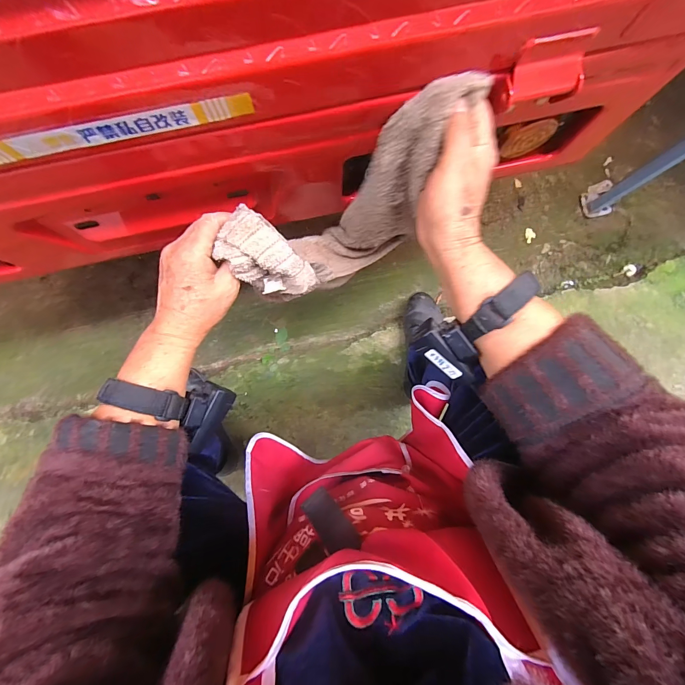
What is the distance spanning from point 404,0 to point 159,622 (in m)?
0.442

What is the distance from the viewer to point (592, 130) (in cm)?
40.2

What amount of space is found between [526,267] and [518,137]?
0.568 m

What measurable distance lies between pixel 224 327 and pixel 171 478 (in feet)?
2.105

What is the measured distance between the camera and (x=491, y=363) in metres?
0.305

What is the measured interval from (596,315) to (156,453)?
100.6cm

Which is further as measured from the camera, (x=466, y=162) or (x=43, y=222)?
(x=43, y=222)

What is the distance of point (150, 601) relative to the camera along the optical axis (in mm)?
242

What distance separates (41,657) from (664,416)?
0.416 meters

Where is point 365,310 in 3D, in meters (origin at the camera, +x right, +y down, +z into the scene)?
(0.060, -0.084, 0.888)

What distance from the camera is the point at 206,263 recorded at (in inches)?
12.21

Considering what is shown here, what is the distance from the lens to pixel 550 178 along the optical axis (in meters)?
0.921

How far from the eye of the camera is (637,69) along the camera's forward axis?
325mm

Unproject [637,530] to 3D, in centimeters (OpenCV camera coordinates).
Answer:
(16.2, 10.3, 18.4)

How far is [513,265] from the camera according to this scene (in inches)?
35.38

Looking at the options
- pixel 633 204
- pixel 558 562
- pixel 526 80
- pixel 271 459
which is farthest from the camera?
pixel 633 204

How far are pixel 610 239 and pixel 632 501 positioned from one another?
95.7 centimetres

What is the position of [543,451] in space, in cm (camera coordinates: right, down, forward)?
(16.6, 9.0, 27.8)

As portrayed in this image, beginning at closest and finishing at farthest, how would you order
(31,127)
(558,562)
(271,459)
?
(558,562)
(31,127)
(271,459)

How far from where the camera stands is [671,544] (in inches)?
6.56

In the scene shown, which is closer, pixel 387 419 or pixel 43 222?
pixel 43 222

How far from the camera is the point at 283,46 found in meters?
0.227

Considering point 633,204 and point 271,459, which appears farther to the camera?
point 633,204
